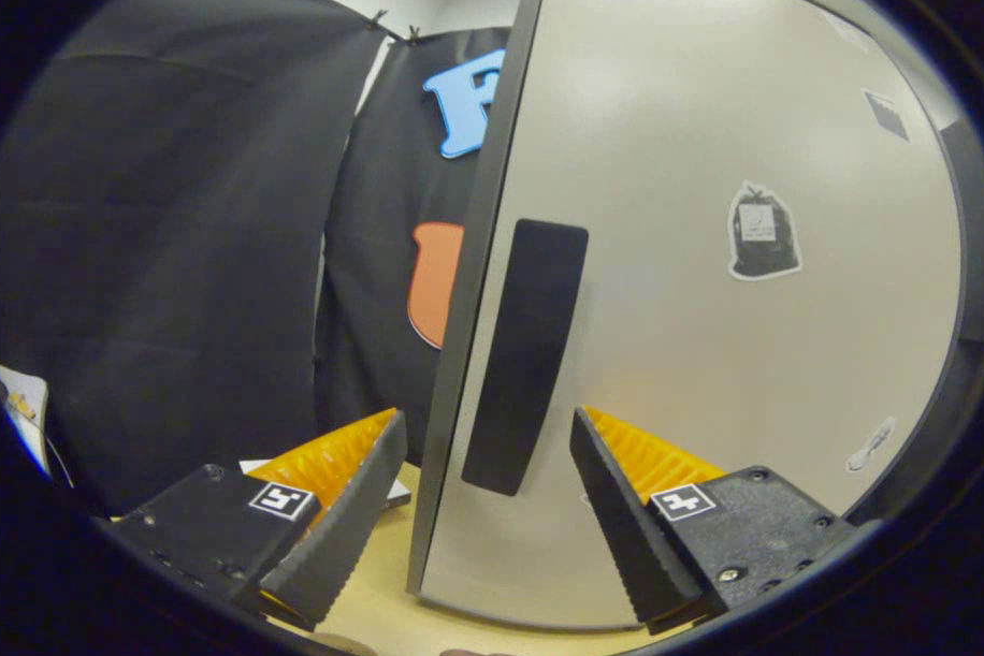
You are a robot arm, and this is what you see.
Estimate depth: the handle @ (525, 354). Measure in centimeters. ~12.8 centimeters
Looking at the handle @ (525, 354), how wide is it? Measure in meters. ~0.027 meters
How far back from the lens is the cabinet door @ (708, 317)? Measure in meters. ~0.128 meters
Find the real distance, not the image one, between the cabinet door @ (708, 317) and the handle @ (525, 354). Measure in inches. ~3.3 inches
